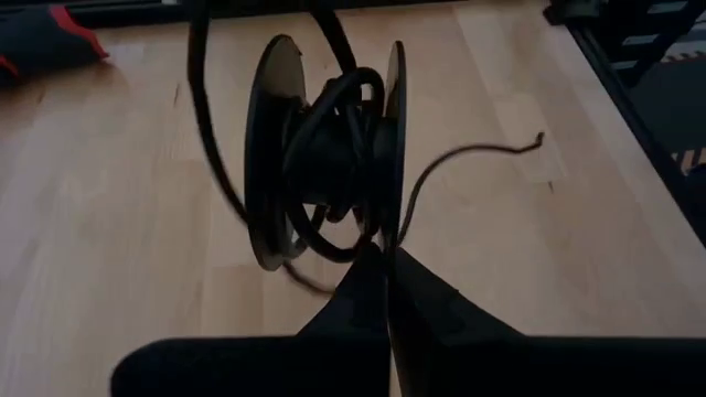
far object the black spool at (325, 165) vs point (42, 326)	Point (42, 326).
